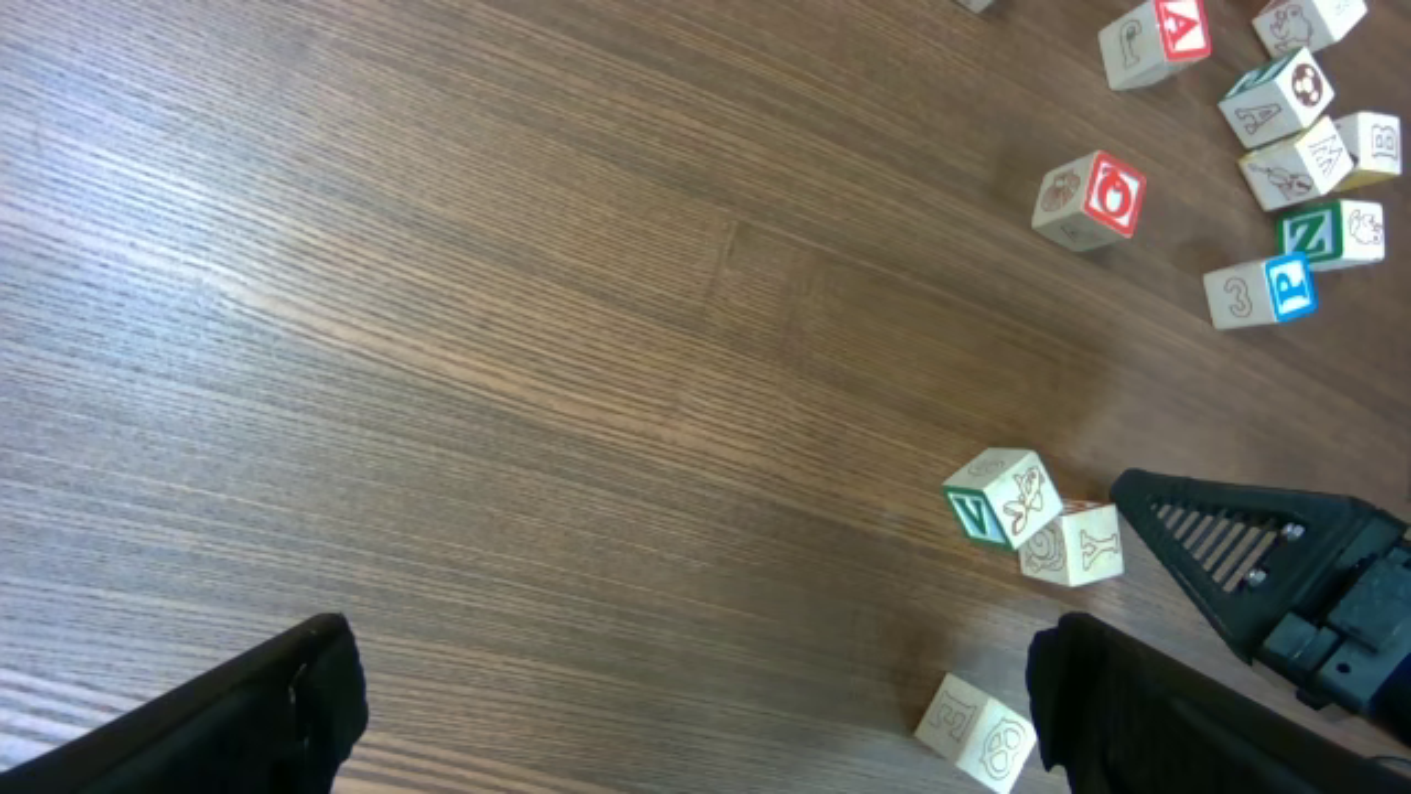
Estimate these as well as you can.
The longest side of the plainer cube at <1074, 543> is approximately 0.043m.
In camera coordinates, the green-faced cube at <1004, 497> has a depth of 0.284m.
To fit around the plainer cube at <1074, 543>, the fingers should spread 0.031m.
